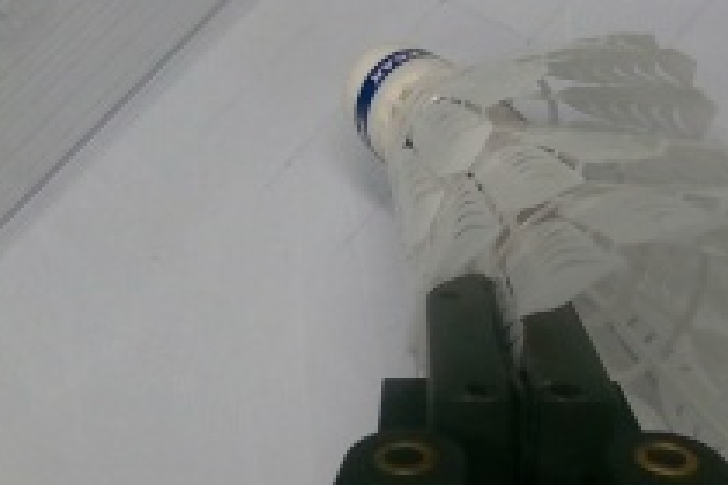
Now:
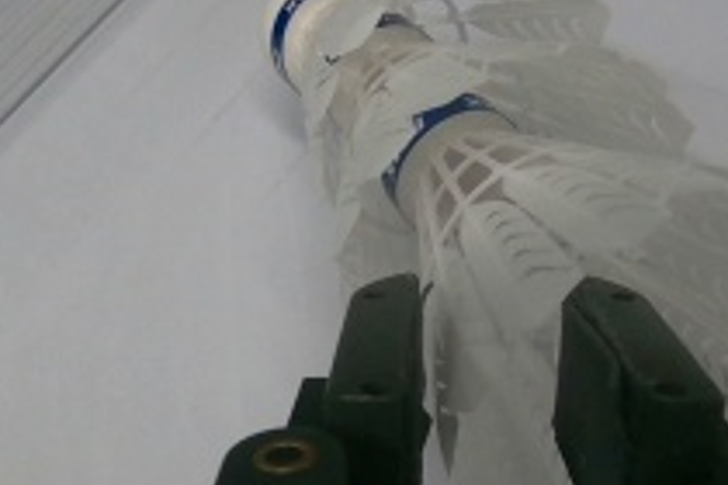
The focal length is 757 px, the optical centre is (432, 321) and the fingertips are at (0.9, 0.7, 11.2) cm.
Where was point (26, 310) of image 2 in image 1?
[95, 348]
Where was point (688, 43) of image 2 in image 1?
out of view
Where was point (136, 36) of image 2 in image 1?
[208, 71]
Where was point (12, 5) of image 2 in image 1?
[84, 30]
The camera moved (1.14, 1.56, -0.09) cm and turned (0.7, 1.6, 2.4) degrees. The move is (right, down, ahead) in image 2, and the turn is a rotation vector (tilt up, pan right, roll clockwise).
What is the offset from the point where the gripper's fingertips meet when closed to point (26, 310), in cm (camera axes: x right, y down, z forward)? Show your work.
Match in image 1: (95, 348)
Lens distortion: small
Without the rotation = (95, 348) rotated by (-0.7, -1.6, -2.4) degrees = (71, 372)
Parallax in y = 372 - 310 = 62 px
Pixels from centre = 372 - 321 = 51 px
Depth = (focal length * move down - pixels from centre * move ahead) / parallax = (757 * 1.56 - 51 * (-0.09)) / 62 = (1180.92 - (-4.59)) / 62 = 1185.51 / 62 = 19.1 cm
Right of the camera = (x - centre x) * depth / focal length = (26 - 432) * 19.1 / 757 = -10.2 cm
Down from the camera = (y - centre y) * depth / focal length = (310 - 321) * 19.1 / 757 = -0.3 cm
Offset = (right, down, depth) - fingertips = (-10.2, -0.3, 19.1) - (0.9, 0.7, 11.2) = (-11.1, -1.0, 7.9) cm
Is that point where the fingertips would close? no
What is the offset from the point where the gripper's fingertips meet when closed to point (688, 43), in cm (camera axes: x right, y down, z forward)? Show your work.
Match in image 1: out of view, so can't triangulate
Depth ~ 16.3 cm
Right of the camera = (x - centre x) * depth / focal length = (688 - 432) * 16.3 / 757 = 5.5 cm
Down from the camera = (y - centre y) * depth / focal length = (43 - 321) * 16.3 / 757 = -6.0 cm
Offset = (right, down, depth) - fingertips = (5.5, -6.0, 16.3) - (0.9, 0.7, 11.2) = (4.6, -6.7, 5.1) cm
Is that point where the fingertips would close? no
